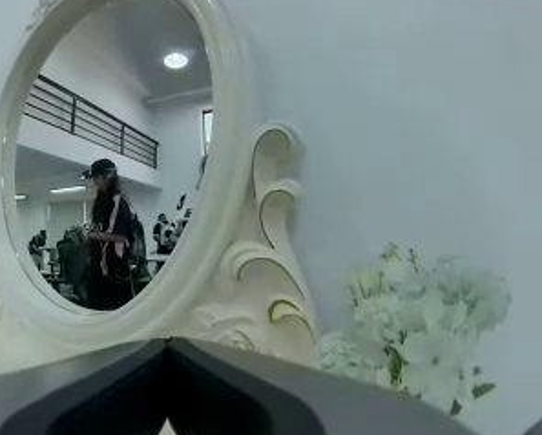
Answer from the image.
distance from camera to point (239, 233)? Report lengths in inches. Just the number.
11.5
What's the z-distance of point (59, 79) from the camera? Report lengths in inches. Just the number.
14.7
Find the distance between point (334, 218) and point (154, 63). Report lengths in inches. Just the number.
12.8
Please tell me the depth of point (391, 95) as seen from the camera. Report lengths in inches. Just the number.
12.5
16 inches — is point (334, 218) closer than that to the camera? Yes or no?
yes
